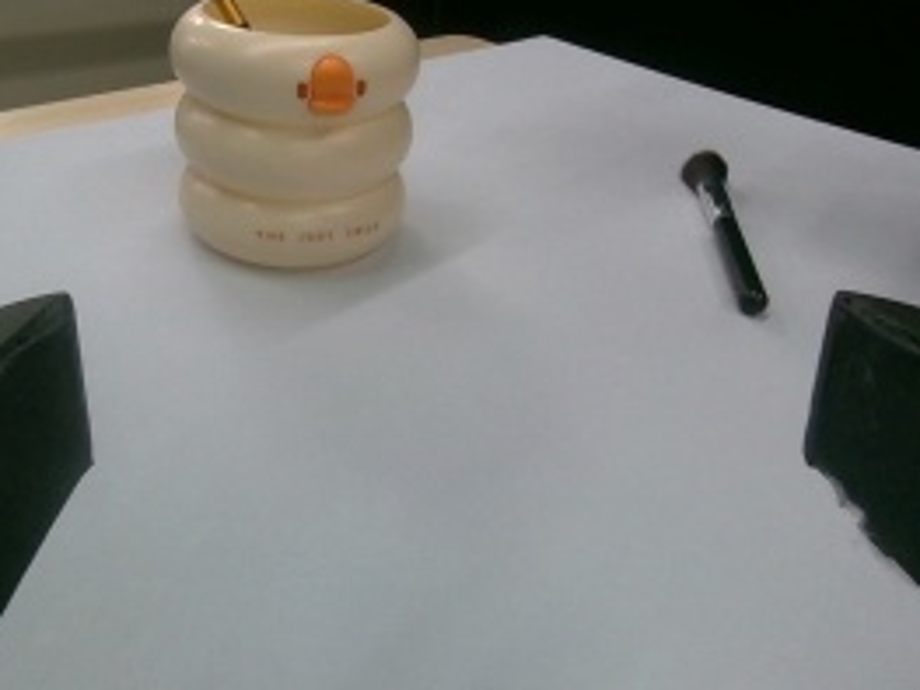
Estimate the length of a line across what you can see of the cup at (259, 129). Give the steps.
True size ≈ 9.7 cm
Endpoints: (176, 129), (411, 129)
Size in pixels = 411 - 176 = 235 px
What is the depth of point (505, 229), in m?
0.370
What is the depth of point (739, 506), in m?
0.228
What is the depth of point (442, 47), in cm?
71.4
